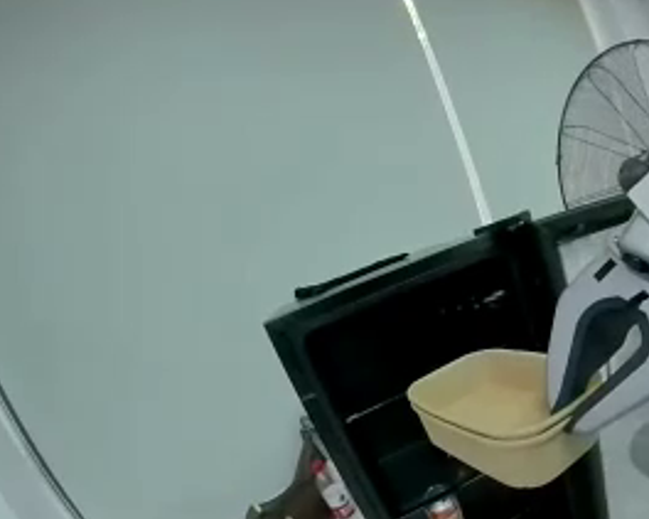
Operator: What distance separates the spot at pixel column 421, row 119 from the camera, in centimetres? Digits only.
Robot: 154.9
Operator: Guess how far the spot at pixel column 502, row 458 is from the lens. (in centimetres) Digits only.
Robot: 21.2
Operator: Is the spot at pixel column 574, row 328 in front of the spot at pixel column 458, row 205, as seen from the camera? (Y/N)
Robot: Y
Operator: Give the depth of the spot at pixel column 129, row 397 relative to the camera. (in centimetres) Digits only.
Robot: 99.0
